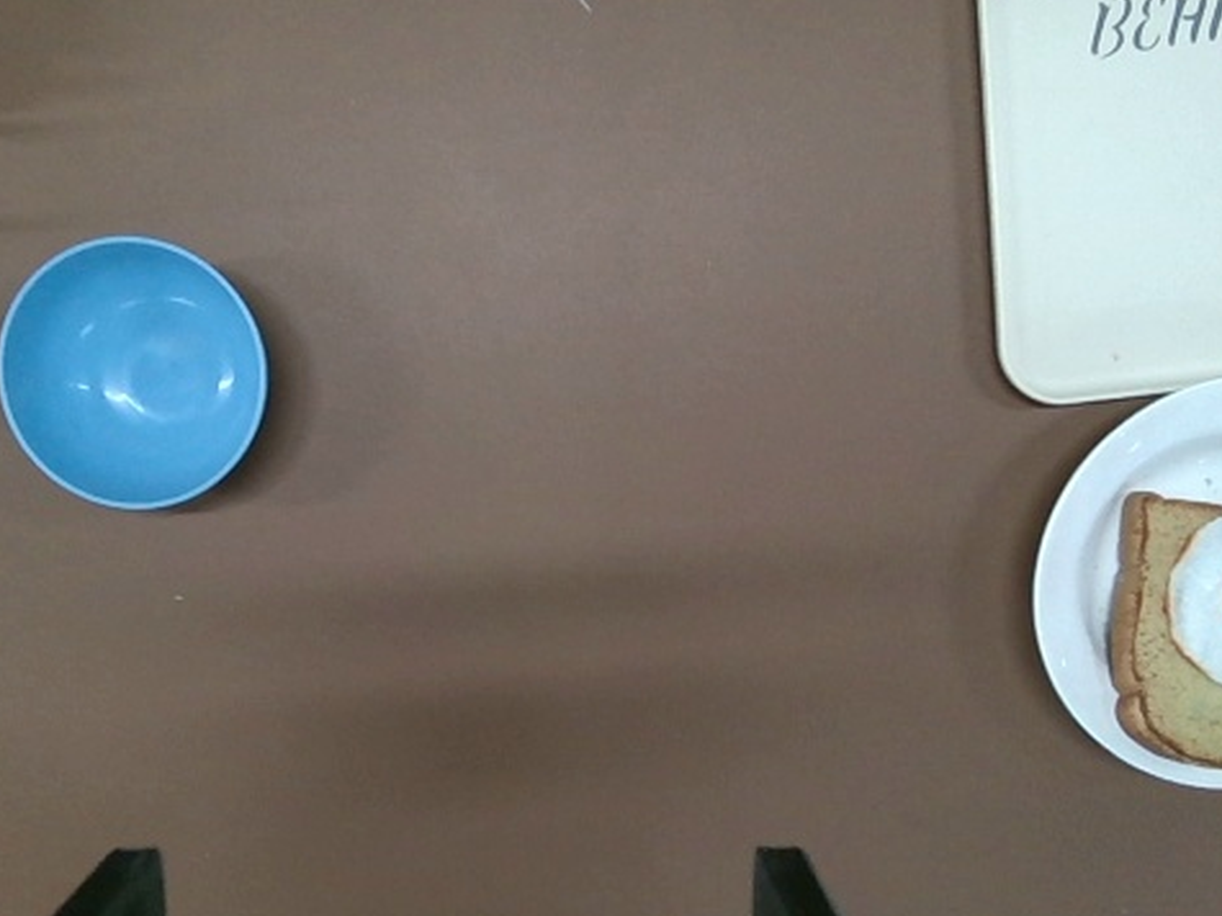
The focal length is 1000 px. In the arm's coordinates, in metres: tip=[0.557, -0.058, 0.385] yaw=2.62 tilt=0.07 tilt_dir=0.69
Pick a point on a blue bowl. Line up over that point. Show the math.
Blue bowl: at (132, 353)
Spot straight below the gripper: (523, 500)
Offset right in the picture ≈ -0.206 m
Offset up in the picture ≈ 0.083 m
Picture right, in the arm's axes = (cos(yaw), sin(yaw)) = (cos(2.62), sin(2.62)) = (-0.867, 0.498)
Picture up, in the arm's axes = (-sin(yaw), cos(yaw)) = (-0.498, -0.867)
Move = offset right × picture right + offset up × picture up = -0.206 × (-0.867, 0.498) + 0.083 × (-0.498, -0.867) = (0.137, -0.175) m
Goal = tip + move = (0.557, -0.058) + (0.137, -0.175) = (0.694, -0.233) m
Length of the move = √(0.137² + (-0.175)²) = 0.222 m
Already lined up (within 0.02 m)? 0.222 ≥ 0.02, so no
